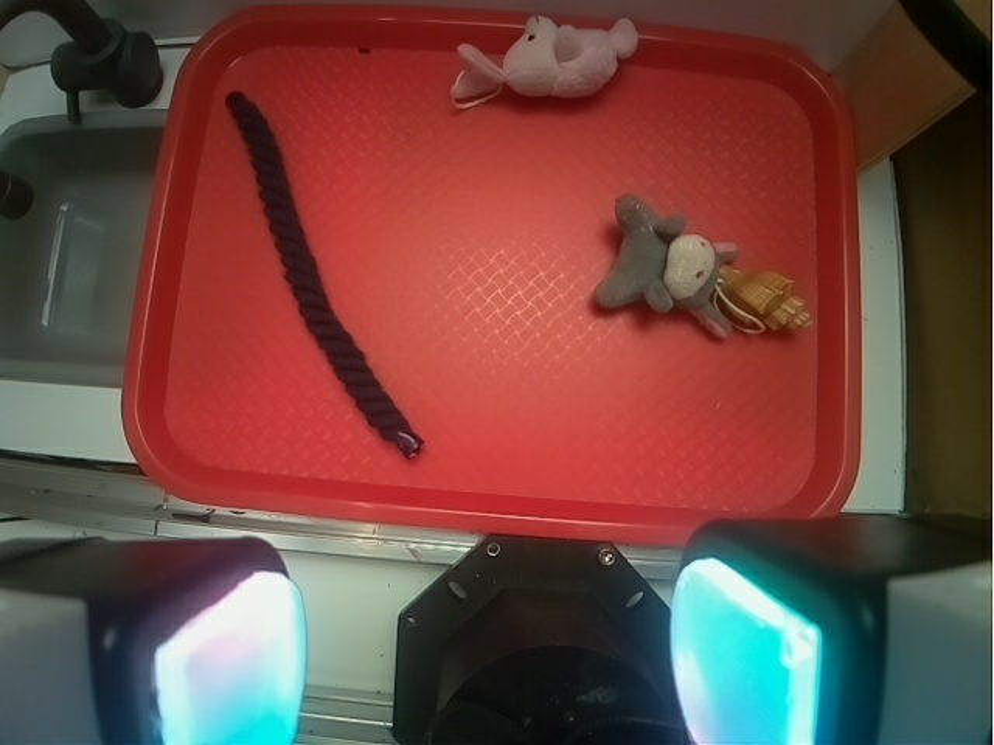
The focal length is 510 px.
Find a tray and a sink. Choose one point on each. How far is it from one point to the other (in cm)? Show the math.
Tray: at (497, 497), depth ≈ 28.5 cm
Sink: at (62, 250), depth ≈ 32.0 cm
Offset in the image plane ≈ 32.4 cm
Depth offset = 32.0 - 28.5 = 3.5 cm
Straight-line distance = √(offset in the image plane² + depth offset²) = √(32.4² + 3.5²) = 32.6 cm
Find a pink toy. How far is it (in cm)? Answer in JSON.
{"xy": [544, 59], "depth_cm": 27.9}
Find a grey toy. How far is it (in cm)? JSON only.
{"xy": [660, 269], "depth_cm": 27.3}
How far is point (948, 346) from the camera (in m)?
0.270
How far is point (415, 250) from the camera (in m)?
0.301
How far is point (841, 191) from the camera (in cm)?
29.4
